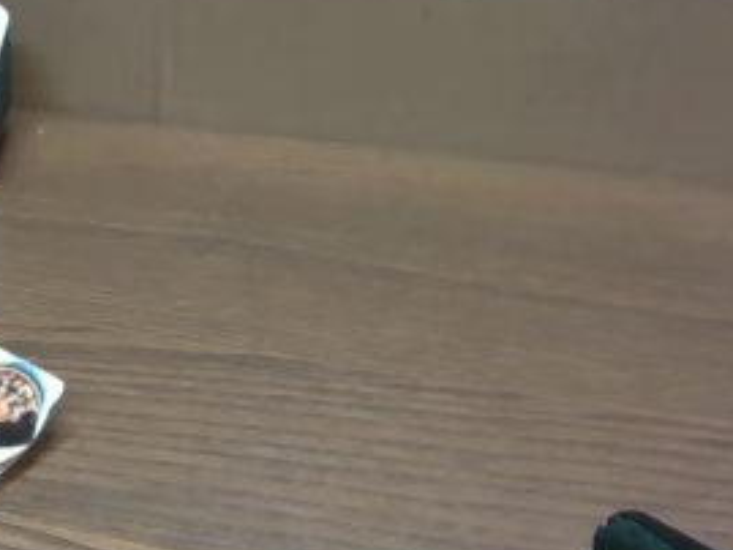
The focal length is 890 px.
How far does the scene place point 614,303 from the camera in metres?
0.486

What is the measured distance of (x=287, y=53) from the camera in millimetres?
590

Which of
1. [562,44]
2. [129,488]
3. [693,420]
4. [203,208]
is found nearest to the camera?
[129,488]

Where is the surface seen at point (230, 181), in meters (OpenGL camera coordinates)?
(-0.088, 0.060, -0.557)

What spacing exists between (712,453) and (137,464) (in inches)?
9.11

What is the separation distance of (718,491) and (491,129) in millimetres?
298

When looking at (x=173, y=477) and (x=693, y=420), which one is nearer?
(x=173, y=477)

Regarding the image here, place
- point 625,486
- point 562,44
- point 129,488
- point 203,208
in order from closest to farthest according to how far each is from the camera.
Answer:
point 129,488, point 625,486, point 203,208, point 562,44

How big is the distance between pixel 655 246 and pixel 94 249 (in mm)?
315

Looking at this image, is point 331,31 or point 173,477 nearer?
point 173,477

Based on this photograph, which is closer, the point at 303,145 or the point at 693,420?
the point at 693,420

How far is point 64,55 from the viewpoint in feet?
1.968

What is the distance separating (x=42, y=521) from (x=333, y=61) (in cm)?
37.9

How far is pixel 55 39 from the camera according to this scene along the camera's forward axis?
594mm

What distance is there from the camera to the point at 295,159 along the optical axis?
0.595 meters

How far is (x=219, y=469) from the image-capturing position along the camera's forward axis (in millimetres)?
346

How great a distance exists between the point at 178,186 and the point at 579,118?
26.1 cm

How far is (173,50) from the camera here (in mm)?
594

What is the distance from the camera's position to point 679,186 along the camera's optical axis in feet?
2.019

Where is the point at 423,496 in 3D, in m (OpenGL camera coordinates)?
(0.019, -0.083, -0.351)

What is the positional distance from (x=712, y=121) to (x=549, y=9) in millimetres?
125

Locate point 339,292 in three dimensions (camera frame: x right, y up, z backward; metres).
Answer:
(-0.016, -0.009, -0.463)

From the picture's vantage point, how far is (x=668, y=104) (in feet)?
1.962
